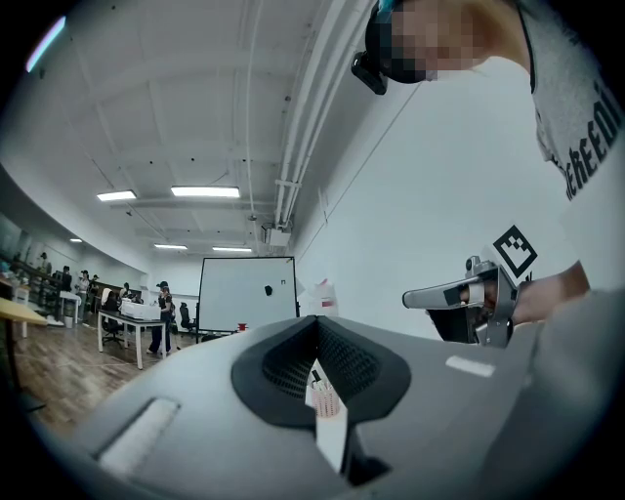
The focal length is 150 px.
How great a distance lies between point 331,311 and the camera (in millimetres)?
1523

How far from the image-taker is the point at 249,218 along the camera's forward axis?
2.820 metres

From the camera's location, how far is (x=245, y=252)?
16.395 ft

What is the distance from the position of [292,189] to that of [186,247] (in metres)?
4.120

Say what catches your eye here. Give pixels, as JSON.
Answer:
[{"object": "pink cup", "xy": [327, 398]}]

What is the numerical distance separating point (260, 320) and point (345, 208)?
1543 millimetres

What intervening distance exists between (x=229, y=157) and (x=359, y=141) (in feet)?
7.634

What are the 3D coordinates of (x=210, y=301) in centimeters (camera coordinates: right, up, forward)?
(-122.7, -63.4, 147.0)

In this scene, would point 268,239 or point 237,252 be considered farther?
point 237,252

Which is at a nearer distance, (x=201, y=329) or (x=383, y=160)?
(x=383, y=160)

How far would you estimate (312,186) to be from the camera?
8.161 ft

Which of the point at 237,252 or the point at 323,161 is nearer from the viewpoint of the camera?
the point at 323,161

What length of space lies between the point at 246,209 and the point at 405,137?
3448 millimetres

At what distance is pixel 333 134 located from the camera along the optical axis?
1.713m

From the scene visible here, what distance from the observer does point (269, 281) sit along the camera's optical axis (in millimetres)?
1687

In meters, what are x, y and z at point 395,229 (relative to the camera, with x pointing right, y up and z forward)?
(0.516, 0.119, 0.859)

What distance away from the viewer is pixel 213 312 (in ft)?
4.710

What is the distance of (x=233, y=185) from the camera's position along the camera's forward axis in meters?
2.815
